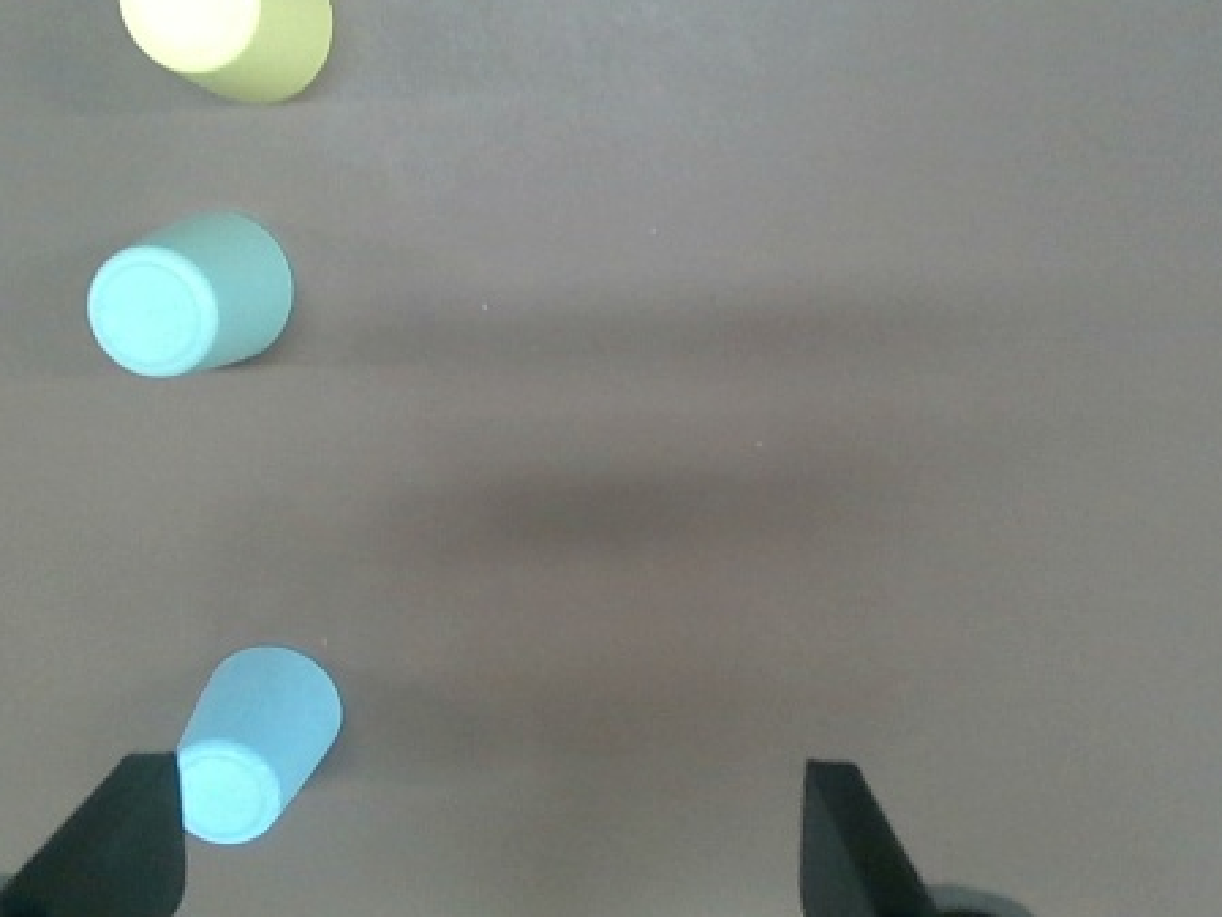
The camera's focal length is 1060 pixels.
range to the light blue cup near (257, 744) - 50.4 cm
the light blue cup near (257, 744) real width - 6.6 cm
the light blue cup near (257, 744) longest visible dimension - 10.3 cm
